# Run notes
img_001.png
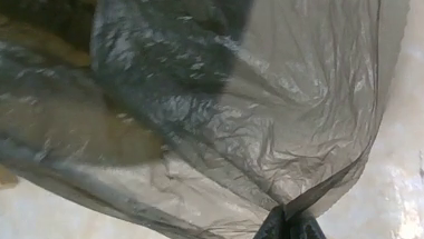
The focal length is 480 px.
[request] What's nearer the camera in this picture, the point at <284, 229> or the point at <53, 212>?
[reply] the point at <284, 229>
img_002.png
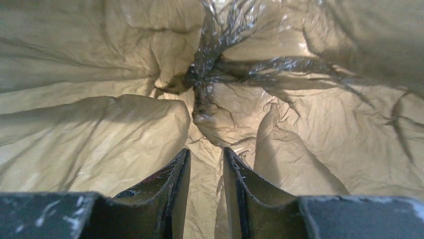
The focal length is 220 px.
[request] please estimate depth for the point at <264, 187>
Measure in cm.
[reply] roughly 8.1cm
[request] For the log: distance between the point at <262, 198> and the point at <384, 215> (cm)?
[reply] roughly 3.9cm
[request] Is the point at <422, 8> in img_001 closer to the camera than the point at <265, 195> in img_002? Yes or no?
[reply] no
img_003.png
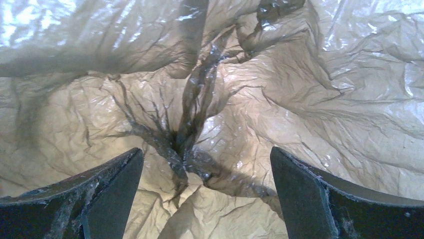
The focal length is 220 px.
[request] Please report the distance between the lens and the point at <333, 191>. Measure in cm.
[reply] roughly 7.6cm
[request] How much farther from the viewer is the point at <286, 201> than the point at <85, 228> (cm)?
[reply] roughly 3.9cm
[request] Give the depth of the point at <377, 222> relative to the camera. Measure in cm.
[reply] roughly 5.5cm
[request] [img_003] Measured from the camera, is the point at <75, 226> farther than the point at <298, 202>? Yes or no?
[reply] no
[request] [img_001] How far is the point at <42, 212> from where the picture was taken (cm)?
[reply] roughly 59.2cm
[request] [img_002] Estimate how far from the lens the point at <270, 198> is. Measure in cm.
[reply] roughly 6.8cm
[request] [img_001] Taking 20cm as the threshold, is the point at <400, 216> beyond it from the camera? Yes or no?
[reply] yes
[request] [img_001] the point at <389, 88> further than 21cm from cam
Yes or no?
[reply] yes
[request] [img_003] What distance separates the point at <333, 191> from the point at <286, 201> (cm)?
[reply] roughly 4.7cm
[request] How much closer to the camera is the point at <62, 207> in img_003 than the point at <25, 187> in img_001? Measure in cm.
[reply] 54.0cm
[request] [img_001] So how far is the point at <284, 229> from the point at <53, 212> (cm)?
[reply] roughly 51.3cm
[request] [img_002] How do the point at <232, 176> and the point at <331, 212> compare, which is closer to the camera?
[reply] the point at <331, 212>
